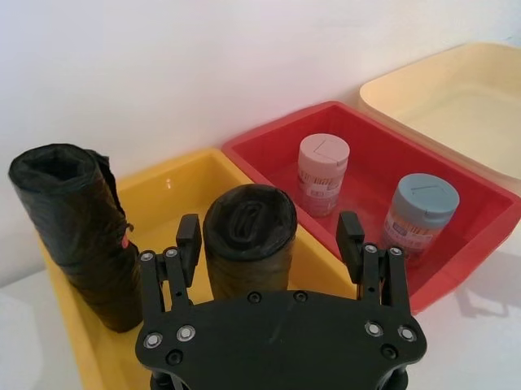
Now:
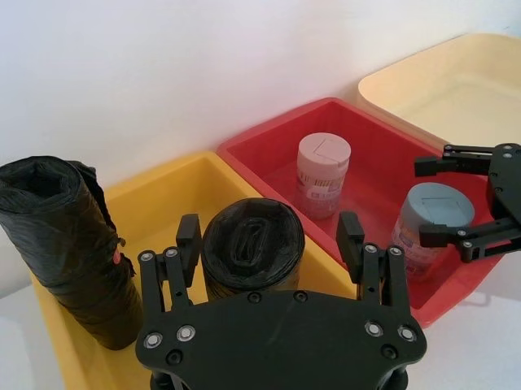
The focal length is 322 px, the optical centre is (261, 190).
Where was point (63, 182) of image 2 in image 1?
[79, 167]
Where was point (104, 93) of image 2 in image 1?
[118, 90]
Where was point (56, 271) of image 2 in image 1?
[70, 251]
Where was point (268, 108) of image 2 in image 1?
[272, 109]
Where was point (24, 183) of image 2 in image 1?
[45, 167]
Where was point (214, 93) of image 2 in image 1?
[220, 93]
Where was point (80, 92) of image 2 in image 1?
[96, 88]
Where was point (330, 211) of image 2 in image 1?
[329, 209]
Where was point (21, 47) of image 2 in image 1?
[44, 46]
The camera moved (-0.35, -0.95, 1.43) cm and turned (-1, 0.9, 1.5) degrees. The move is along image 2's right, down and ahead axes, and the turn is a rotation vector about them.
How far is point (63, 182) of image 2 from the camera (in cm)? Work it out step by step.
Match in image 1: (79, 167)
Lens distortion: small
With the camera's turn undone = (79, 167) rotated by (1, -0.9, -1.5) degrees = (71, 166)
Shift in y = 166 - 182 = -16 px
Pixels from centre = 166 - 190 = -24 px
Depth = (focal length * move down - pixels from centre * move ahead) / shift = (322 * (-0.95) - (-24) * 1.43) / (-16) = (-305.9 - (-34.32)) / (-16) = -271.58 / (-16) = 17.0 cm
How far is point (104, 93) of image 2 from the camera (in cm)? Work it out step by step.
Match in image 1: (118, 90)
Lens distortion: small
With the camera's turn undone = (118, 90) rotated by (1, -0.9, -1.5) degrees = (108, 87)
Shift in y = 87 - 93 = -6 px, too small to triangulate
Depth by eye ~ 25.5 cm
